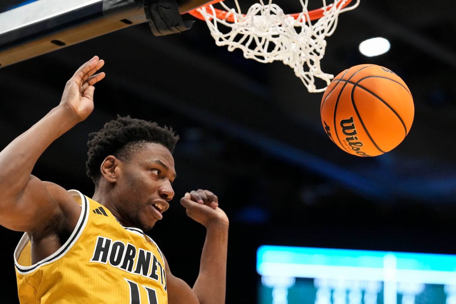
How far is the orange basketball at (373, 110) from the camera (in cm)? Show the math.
Endpoints: (320, 110), (414, 110)
Real span ≈ 24.0 cm
Span in the image = 414 - 320 = 94 px
Focal length ≈ 1890 px
Depth = focal length * real span / span in the image = 1890 * 24.0 / 94 = 482.6 cm
